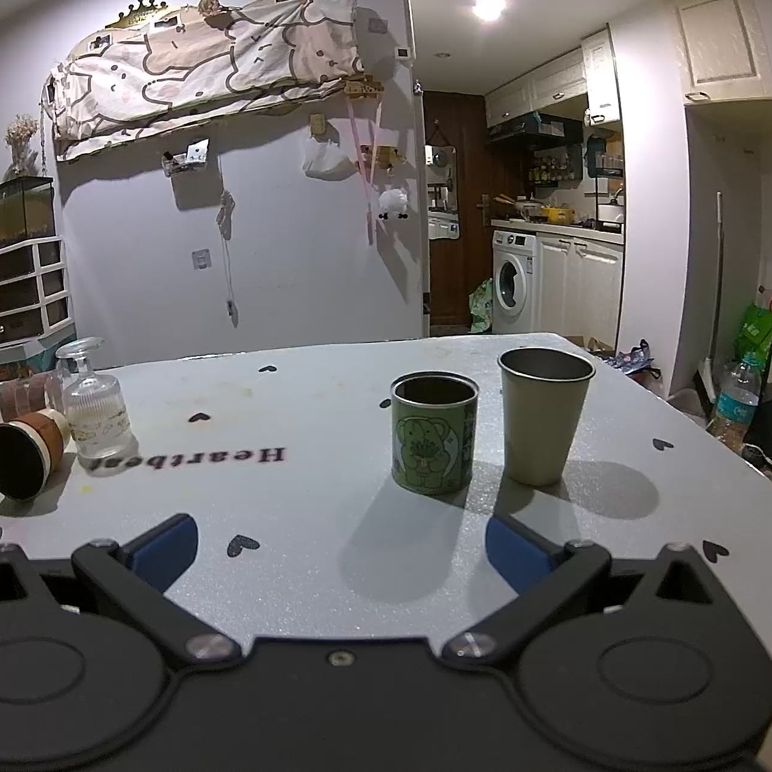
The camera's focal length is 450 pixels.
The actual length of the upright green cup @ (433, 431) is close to 11 cm.
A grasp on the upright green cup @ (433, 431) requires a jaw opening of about 7 cm.
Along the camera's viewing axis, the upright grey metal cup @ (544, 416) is 32 cm out.
